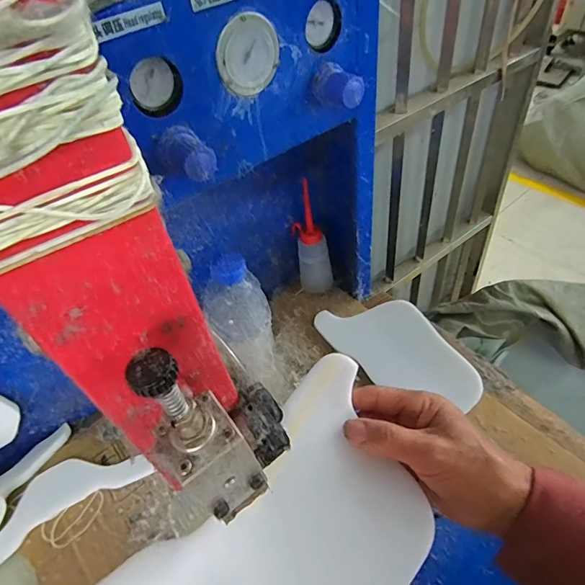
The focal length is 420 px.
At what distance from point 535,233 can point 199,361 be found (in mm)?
1688

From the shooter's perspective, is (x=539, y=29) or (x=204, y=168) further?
(x=539, y=29)

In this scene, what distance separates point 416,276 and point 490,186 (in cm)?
27.9

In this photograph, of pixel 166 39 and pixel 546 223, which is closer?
pixel 166 39

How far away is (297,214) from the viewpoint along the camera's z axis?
629mm

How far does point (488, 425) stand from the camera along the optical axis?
0.50 m

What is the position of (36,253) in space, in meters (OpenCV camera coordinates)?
(-0.078, -0.012, 0.130)

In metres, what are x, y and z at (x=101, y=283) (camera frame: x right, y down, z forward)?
(-0.068, -0.003, 0.151)

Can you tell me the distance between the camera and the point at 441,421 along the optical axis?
1.004ft

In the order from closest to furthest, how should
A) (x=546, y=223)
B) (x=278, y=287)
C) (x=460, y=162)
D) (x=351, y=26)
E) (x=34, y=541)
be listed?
(x=351, y=26) → (x=34, y=541) → (x=278, y=287) → (x=460, y=162) → (x=546, y=223)

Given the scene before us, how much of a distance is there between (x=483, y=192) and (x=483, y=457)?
2.887ft

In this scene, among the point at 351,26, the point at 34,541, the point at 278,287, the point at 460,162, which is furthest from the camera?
the point at 460,162

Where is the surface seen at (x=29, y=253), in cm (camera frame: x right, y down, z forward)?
(-8.0, -1.2, 12.9)

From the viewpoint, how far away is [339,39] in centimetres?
38.8

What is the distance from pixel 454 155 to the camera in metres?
0.90

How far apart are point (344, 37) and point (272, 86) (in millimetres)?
86

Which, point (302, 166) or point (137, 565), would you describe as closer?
point (137, 565)

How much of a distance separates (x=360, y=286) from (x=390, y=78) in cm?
33.2

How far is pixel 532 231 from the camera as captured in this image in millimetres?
1580

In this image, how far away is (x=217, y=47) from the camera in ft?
1.07

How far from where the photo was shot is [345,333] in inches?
23.55

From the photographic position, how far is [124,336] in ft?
0.56

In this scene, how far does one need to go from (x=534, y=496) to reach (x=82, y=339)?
0.953 ft
